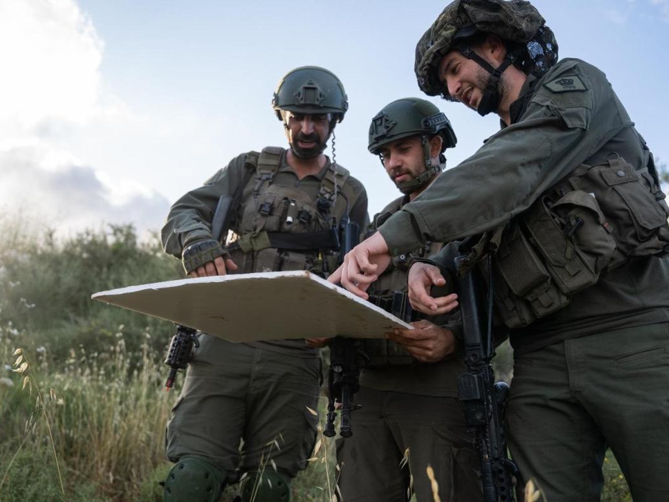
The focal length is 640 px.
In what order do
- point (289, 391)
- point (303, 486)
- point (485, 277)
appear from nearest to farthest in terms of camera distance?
point (485, 277) < point (289, 391) < point (303, 486)

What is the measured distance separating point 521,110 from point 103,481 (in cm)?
408

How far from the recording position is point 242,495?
356 cm

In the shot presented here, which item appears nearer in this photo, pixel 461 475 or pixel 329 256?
pixel 461 475

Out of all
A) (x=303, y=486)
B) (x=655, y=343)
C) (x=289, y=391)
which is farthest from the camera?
(x=303, y=486)

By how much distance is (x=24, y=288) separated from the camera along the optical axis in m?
9.83

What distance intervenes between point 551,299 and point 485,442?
1.96 feet

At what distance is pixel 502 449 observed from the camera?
241 centimetres

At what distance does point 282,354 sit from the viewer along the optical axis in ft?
12.2

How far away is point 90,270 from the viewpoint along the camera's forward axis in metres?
11.1

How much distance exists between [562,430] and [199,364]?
2110mm

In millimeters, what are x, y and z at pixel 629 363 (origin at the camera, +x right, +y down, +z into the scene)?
(1016, 388, 2202)

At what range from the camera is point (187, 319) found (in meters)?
2.67

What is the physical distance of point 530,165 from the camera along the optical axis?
2.22m

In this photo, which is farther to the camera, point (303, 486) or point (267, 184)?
point (303, 486)

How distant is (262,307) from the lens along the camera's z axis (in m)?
2.25

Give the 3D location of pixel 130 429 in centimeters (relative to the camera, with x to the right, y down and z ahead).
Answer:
(-170, 148, 532)

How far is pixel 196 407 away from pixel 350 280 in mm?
1728

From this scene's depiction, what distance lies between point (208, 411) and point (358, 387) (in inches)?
41.4

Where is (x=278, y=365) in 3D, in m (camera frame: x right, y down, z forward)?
(-0.32, 0.66, 3.69)

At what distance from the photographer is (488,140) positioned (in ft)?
7.66

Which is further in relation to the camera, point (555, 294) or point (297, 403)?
point (297, 403)

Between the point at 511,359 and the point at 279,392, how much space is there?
18.9ft
